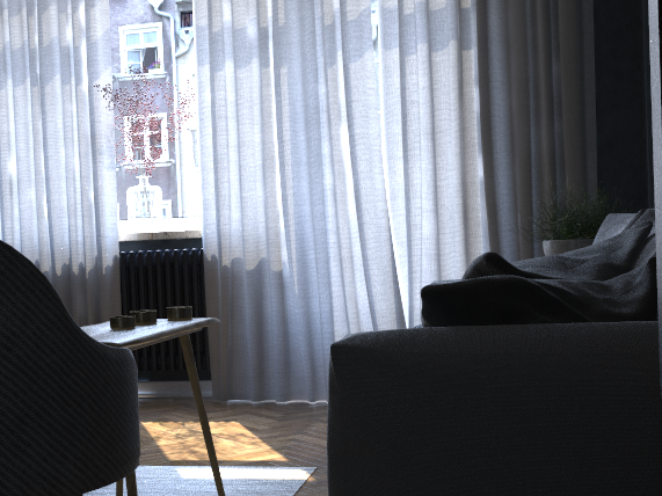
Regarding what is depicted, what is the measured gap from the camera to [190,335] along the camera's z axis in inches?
196

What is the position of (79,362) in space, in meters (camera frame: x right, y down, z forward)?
(-0.40, 0.18, 1.60)

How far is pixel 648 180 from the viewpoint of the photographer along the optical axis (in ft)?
15.6

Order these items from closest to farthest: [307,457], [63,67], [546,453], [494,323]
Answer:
1. [546,453]
2. [494,323]
3. [307,457]
4. [63,67]

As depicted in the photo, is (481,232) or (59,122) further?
(59,122)

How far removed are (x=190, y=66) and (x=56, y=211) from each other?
3.41 feet

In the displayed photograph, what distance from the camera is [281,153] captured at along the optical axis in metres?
4.81

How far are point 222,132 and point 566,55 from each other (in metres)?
1.59

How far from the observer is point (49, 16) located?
5.05 metres

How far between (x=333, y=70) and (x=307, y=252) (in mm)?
848

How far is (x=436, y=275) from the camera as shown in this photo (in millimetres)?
4751

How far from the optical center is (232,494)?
9.96 ft

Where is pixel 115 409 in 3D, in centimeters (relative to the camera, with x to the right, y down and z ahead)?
(-36, 27, 168)

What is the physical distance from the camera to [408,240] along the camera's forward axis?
4725 mm

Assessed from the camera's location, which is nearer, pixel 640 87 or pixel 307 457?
pixel 307 457

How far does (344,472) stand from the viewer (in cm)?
157

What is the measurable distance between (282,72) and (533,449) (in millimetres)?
3568

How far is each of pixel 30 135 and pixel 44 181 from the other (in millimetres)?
246

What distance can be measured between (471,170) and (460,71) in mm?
451

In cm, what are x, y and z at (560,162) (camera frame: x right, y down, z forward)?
(102, -38, 467)

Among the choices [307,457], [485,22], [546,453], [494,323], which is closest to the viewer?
[546,453]

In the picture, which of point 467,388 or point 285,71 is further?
point 285,71

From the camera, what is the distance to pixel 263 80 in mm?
4832
